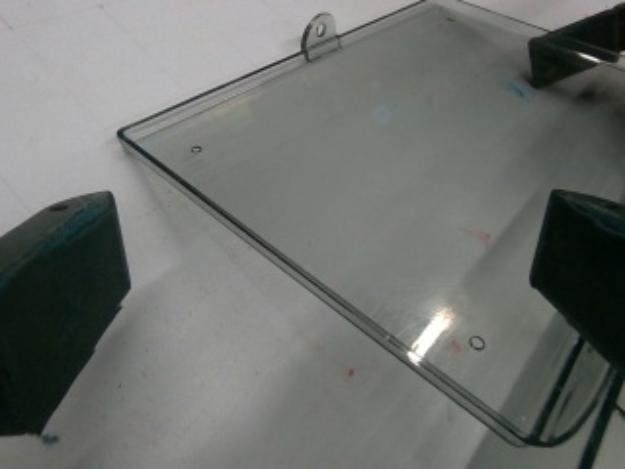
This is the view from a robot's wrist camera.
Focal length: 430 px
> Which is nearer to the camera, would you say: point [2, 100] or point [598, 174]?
point [2, 100]
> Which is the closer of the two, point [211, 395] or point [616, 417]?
point [211, 395]
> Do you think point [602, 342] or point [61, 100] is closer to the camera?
point [602, 342]
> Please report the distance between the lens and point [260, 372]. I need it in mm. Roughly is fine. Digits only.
104
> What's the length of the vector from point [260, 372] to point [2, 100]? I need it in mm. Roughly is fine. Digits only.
104
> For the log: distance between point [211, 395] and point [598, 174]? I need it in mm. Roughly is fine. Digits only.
189
